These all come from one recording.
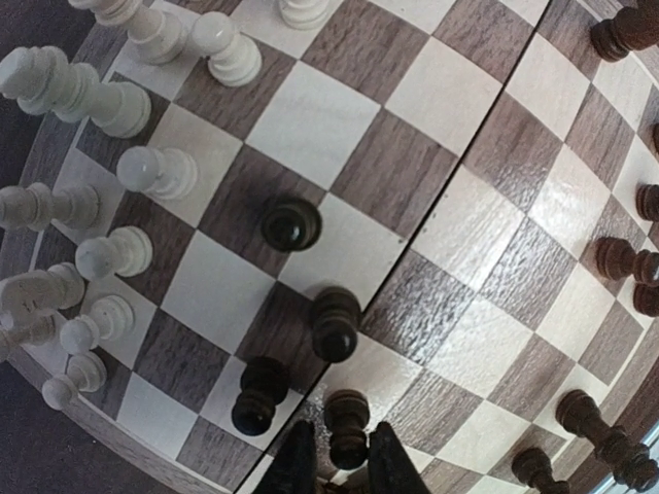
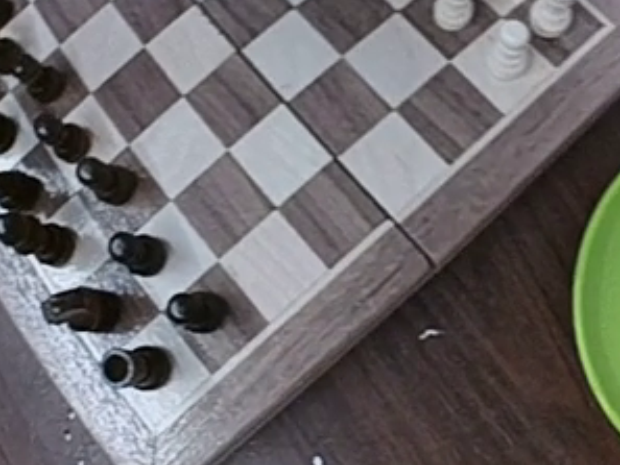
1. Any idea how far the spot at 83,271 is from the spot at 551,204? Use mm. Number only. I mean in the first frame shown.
145
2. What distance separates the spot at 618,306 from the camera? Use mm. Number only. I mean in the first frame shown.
109
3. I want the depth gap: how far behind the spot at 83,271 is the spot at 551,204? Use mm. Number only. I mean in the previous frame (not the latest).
26
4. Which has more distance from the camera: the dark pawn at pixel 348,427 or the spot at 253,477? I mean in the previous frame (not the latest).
spot at 253,477
